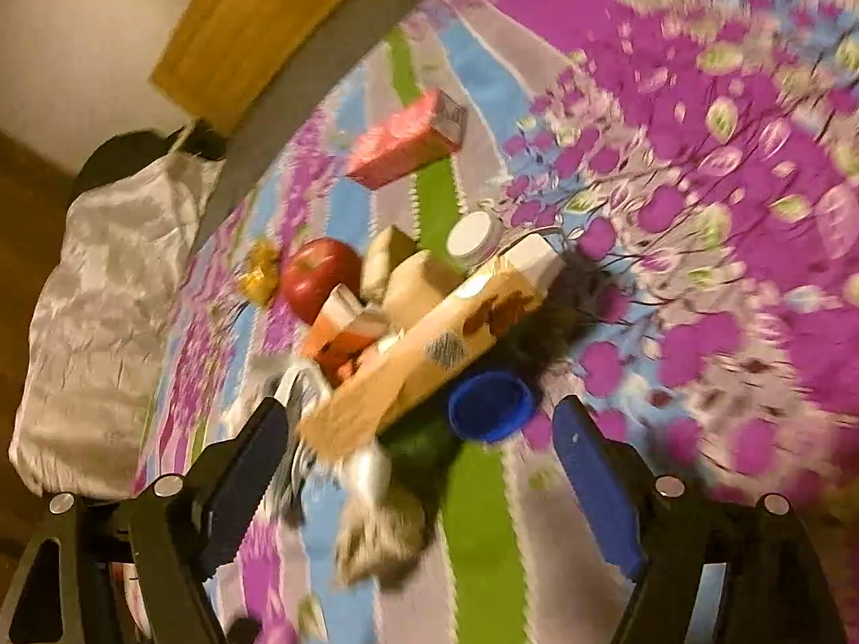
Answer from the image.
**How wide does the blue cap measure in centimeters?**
The breadth of the blue cap is about 4.2cm.

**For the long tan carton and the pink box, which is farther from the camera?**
When the long tan carton and the pink box are compared by camera distance, the farther is the pink box.

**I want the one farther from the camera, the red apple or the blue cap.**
For the red apple versus the blue cap, the deeper object is the red apple.

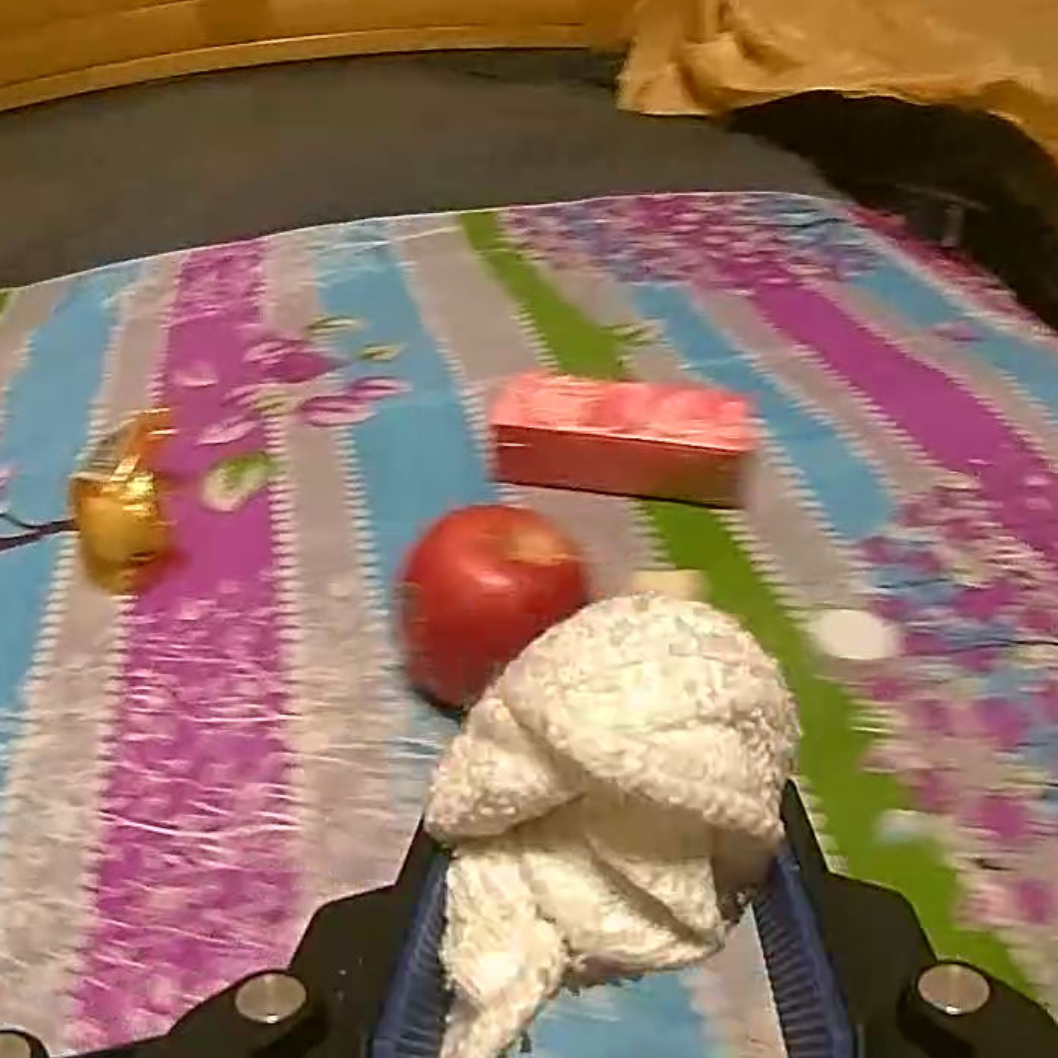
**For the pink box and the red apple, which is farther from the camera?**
When the pink box and the red apple are compared by camera distance, the farther is the pink box.

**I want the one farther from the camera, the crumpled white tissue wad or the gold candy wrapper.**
For the crumpled white tissue wad versus the gold candy wrapper, the deeper object is the gold candy wrapper.

